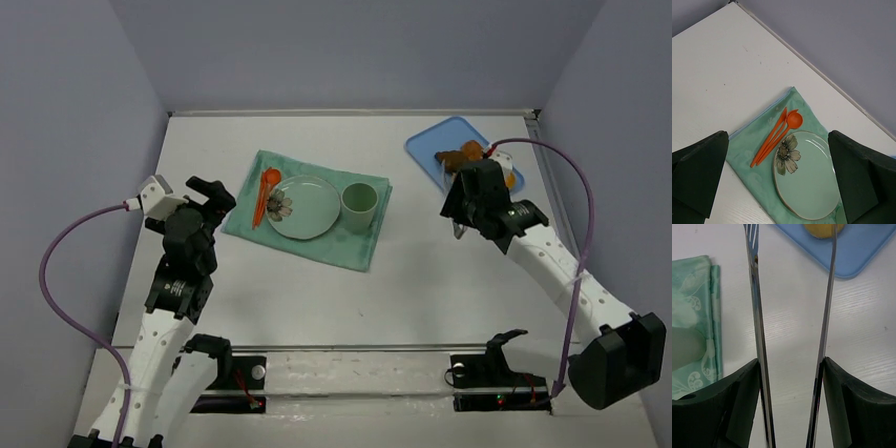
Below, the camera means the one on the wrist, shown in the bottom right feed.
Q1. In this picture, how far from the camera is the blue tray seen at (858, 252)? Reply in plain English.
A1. Roughly 27.5cm.

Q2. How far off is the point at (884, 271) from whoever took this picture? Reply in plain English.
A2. Estimated at 26.9cm.

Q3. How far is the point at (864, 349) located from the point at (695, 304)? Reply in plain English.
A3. Best guess: 29.9cm.

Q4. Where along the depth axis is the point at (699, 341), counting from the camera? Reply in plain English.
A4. Its depth is about 32.7cm.

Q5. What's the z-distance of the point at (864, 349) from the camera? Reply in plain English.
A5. Estimated at 28.3cm.

